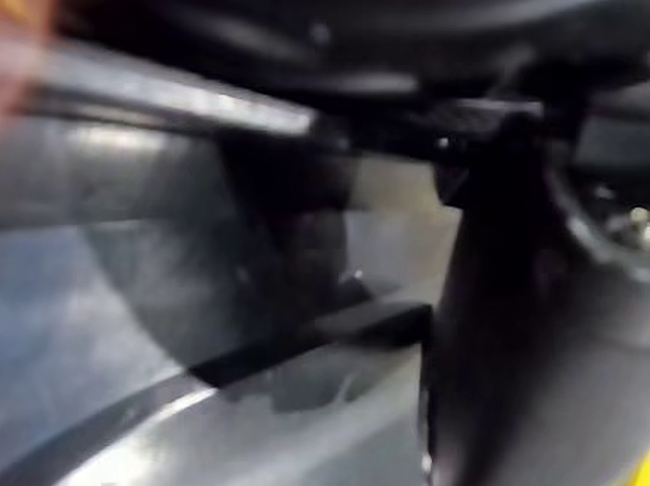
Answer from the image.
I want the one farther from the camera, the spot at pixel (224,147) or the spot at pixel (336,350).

I think the spot at pixel (336,350).

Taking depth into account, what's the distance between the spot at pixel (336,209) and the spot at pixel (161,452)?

Around 0.05 m, point to point.

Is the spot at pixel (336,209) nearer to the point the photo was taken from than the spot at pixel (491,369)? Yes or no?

No

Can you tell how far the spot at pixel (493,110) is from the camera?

Roughly 0.06 m.

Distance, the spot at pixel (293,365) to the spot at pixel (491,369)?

Best guess: 0.04 m.

